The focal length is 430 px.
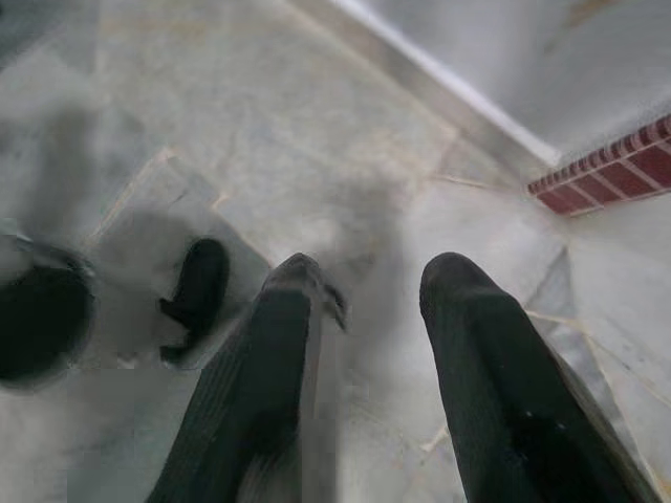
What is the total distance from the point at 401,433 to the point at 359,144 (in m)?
0.429

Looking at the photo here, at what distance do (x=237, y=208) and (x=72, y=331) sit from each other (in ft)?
1.287

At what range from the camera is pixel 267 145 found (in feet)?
2.136

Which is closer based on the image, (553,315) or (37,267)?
(37,267)

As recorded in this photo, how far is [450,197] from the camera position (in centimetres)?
63.4

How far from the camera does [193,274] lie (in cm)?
61.6

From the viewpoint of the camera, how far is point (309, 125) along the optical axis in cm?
64.9

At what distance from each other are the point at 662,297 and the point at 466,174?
0.330 metres

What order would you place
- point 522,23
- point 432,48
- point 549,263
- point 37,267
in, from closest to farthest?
point 37,267, point 522,23, point 432,48, point 549,263

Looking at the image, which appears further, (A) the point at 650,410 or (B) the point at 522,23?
(A) the point at 650,410

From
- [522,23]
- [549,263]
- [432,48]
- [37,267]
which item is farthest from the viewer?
[549,263]

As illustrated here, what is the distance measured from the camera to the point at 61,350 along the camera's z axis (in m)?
0.267

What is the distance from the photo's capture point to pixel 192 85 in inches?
25.72

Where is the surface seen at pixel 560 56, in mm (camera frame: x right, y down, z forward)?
(206, -173, 385)

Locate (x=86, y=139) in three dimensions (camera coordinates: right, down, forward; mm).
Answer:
(-378, -165, 658)

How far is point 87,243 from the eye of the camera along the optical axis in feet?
2.158

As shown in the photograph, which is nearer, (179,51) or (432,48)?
(432,48)

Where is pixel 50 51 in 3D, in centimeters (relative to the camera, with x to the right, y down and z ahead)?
(-43.7, -30.3, 66.7)

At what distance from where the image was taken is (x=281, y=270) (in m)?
0.086

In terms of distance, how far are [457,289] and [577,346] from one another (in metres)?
0.644

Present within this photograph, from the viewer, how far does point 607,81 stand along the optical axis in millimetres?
367

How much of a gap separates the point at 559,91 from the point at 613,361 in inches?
16.26

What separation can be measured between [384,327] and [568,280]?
0.277 meters
